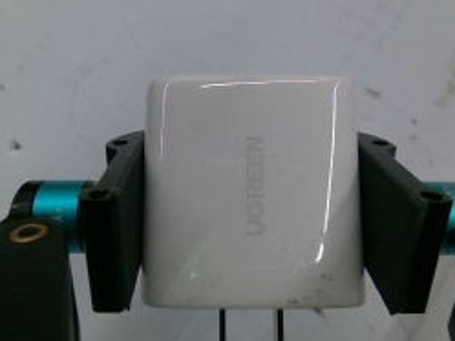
width of the white UGREEN charger? Roughly is fine. Spell it out. Answer: Five centimetres
How much distance separates the camera from the white UGREEN charger? Roughly is fine. Spell it out. Answer: Nine centimetres
